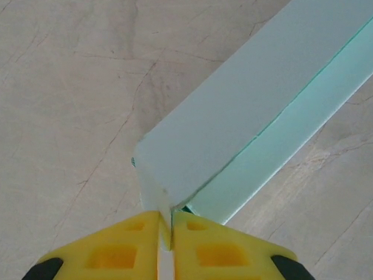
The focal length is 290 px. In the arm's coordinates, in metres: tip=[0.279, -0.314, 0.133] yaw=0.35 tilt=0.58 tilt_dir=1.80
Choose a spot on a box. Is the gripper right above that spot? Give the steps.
Box: at (249, 108)
Where the gripper would land: (152, 186)
Offset right in the image ≈ 0.029 m
Offset up in the image ≈ 0.038 m
Image right, in the arm's axes = (cos(yaw), sin(yaw)) = (cos(0.35), sin(0.35)) = (0.939, 0.343)
Image up, in the arm's axes = (-sin(yaw), cos(yaw)) = (-0.343, 0.939)
Move = offset right · image right + offset up · image up = 0.029 · (0.939, 0.343) + 0.038 · (-0.343, 0.939) = (0.014, 0.046) m
Target = tip + move = (0.279, -0.314) + (0.014, 0.046) = (0.293, -0.268) m
Distance to move = √(0.014² + 0.046²) = 0.048 m
Lined up (within 0.02 m)? 0.048 ≥ 0.02, so no
